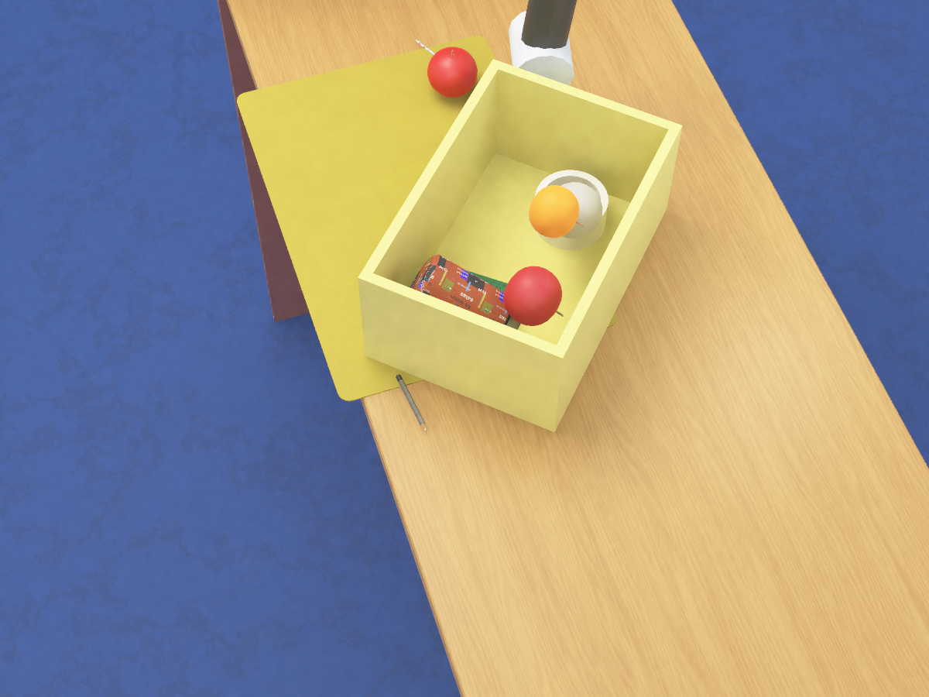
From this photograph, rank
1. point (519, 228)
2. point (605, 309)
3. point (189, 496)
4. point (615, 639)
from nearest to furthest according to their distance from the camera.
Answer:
point (615, 639) → point (605, 309) → point (519, 228) → point (189, 496)

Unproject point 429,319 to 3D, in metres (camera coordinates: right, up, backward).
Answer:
(-0.041, 0.034, -1.820)

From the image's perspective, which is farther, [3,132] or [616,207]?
[3,132]

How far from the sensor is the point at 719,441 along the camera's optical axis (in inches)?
74.75

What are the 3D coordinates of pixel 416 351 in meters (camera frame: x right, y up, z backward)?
(-0.058, -0.003, -1.893)

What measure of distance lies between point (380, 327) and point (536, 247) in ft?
0.905

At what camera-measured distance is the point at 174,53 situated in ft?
11.354

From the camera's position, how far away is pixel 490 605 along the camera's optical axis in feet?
5.846

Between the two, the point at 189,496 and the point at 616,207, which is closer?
the point at 616,207

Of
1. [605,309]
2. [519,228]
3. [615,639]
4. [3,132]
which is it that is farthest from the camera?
[3,132]

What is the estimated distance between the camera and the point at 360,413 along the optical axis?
2.965m

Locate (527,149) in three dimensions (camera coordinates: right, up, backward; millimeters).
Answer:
(85, 268, -2096)

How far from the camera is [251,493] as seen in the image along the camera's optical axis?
2873mm

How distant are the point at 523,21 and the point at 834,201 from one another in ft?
4.596

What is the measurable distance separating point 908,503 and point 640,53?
771 mm

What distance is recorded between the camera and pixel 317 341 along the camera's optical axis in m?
3.053

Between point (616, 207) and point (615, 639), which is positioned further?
point (616, 207)

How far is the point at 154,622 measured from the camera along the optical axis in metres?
2.736

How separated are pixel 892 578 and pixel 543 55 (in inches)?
30.61

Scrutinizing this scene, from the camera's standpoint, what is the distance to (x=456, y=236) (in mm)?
2057

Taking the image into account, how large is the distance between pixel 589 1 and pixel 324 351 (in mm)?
711

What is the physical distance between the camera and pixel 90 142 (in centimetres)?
332.0

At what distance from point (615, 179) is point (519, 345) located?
0.387 metres
